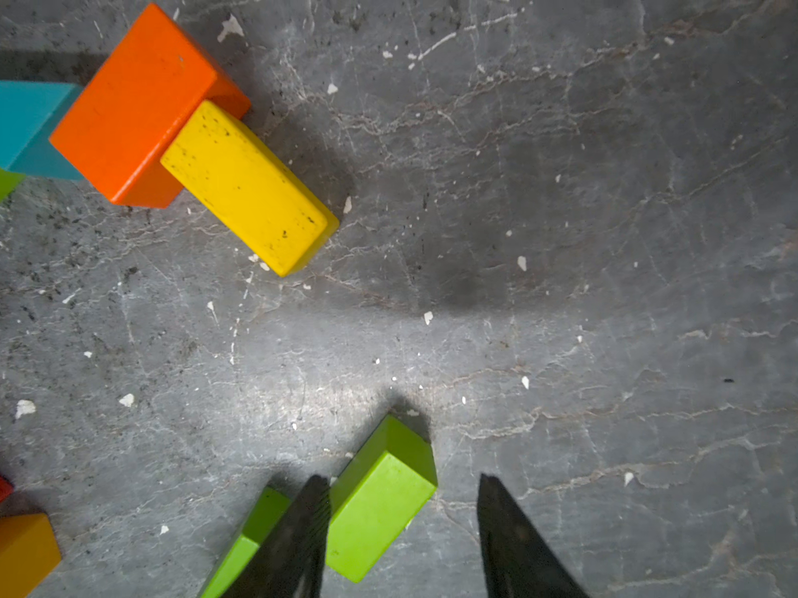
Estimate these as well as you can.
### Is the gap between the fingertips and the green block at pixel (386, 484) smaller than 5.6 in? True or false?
true

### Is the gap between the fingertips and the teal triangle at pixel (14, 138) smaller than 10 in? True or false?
true

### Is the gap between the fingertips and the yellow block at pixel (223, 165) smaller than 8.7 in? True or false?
true

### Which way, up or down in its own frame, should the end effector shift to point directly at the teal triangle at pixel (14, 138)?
up

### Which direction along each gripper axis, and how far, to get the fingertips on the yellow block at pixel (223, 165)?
left 2.7 in, up 2.9 in, forward 2.6 in

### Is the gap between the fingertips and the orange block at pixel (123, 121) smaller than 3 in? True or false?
false

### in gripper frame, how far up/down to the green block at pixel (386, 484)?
down 1.8 in

